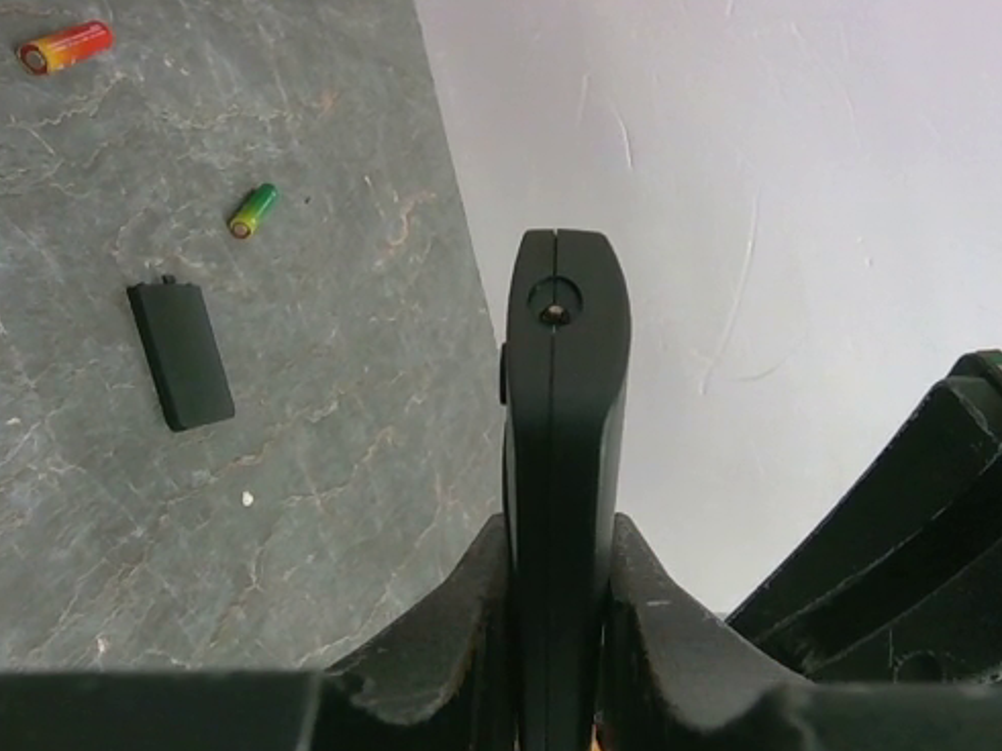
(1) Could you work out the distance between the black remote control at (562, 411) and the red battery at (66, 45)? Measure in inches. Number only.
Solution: 11.5
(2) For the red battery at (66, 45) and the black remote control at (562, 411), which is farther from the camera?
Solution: red battery
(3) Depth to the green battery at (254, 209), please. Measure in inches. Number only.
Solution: 14.8
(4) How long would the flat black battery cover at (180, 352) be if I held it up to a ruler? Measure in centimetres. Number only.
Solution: 5.7
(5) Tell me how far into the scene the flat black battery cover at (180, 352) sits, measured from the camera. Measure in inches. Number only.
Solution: 12.1
